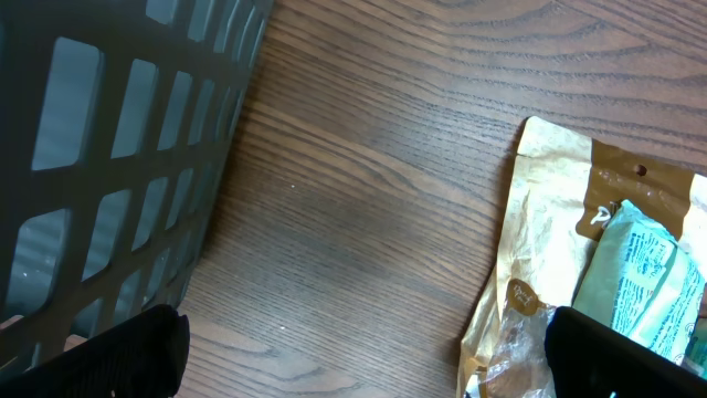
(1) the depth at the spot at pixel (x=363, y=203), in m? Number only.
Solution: 0.243
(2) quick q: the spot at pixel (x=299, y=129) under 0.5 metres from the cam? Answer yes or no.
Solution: Yes.
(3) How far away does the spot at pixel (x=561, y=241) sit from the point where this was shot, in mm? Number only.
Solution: 208
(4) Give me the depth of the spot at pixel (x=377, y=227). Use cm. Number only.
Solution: 24.5
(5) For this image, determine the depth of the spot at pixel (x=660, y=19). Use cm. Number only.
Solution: 21.3
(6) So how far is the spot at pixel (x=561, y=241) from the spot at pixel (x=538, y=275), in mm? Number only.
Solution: 24
